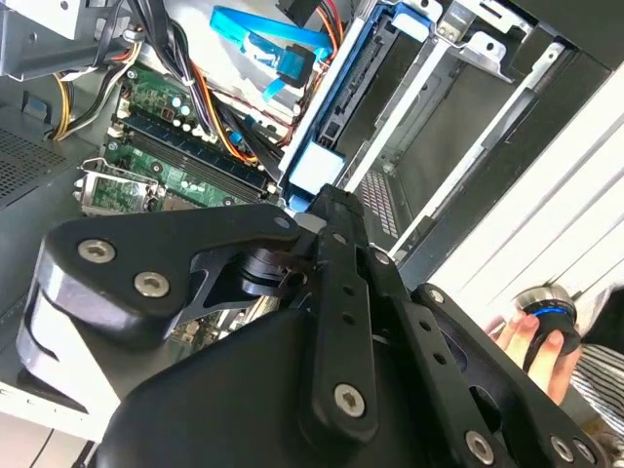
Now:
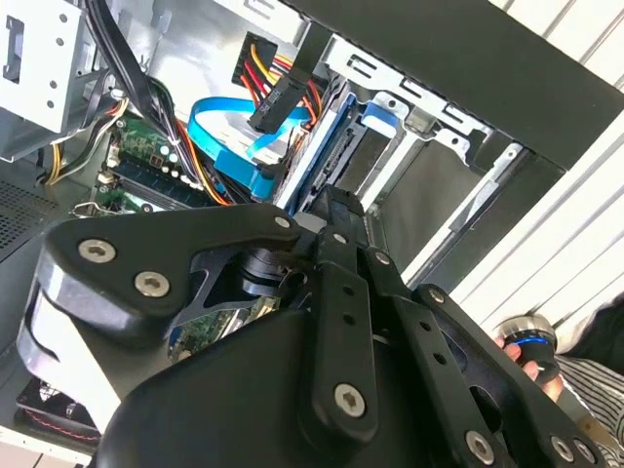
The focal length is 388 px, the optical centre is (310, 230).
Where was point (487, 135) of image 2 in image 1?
[526, 33]
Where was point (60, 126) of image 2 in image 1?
[74, 31]
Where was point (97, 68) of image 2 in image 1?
[109, 4]
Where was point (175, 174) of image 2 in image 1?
[186, 127]
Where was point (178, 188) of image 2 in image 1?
[190, 143]
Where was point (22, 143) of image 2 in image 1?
[31, 65]
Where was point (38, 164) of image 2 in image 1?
[46, 120]
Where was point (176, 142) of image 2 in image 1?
[191, 83]
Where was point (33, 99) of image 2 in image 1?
[46, 0]
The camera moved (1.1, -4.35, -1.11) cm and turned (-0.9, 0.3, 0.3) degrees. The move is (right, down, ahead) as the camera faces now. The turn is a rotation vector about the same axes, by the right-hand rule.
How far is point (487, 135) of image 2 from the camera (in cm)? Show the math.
In image 1: (526, 33)
Lens distortion: small
With the camera's turn undone = (526, 33) rotated by (0.9, -0.3, -0.3) degrees = (524, 25)
Parallax in y = 25 − 135 = -110 px
Pixels from centre = 25 − 230 = -205 px
Depth = (focal length × move down − pixels from centre × move ahead) / parallax = (388 × (-4.35) − (-205) × (-1.11)) / (-110) = (-1687.8 − 227.55) / (-110) = -1915.35 / (-110) = 17.4 cm
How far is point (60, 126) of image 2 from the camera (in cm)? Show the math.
In image 1: (74, 31)
Lens distortion: small
With the camera's turn undone = (74, 31) rotated by (0.9, -0.3, -0.3) degrees = (68, 24)
Parallax in y = 24 − 126 = -102 px
Pixels from centre = 24 − 230 = -206 px
Depth = (focal length × move down − pixels from centre × move ahead) / parallax = (388 × (-4.35) − (-206) × (-1.11)) / (-102) = (-1687.8 − 228.66) / (-102) = -1916.46 / (-102) = 18.8 cm
